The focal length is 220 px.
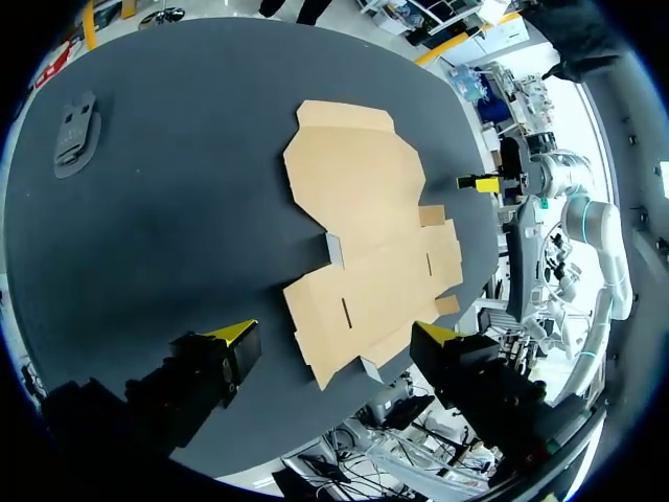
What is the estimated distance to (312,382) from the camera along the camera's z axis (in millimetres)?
242

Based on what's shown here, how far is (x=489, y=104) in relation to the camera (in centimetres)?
270.5

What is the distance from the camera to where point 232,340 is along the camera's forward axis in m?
0.081

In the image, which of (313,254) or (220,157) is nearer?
(220,157)

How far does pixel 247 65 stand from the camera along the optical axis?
20.8 centimetres

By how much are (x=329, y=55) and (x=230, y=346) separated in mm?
429

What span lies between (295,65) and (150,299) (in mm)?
359

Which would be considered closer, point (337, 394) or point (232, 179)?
point (232, 179)

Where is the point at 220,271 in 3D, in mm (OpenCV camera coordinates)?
(-115, 26, 197)

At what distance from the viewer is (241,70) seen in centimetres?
20.5

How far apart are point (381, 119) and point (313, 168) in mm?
175

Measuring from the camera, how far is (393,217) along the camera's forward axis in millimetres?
327

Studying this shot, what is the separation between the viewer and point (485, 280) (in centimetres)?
54.6

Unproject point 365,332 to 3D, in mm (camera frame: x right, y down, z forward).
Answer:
(40, 119, 287)

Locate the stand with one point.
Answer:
[76,130]

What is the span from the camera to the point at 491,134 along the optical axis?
2.715 metres

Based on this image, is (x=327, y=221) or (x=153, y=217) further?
(x=327, y=221)

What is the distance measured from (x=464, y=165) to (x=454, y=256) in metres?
0.291
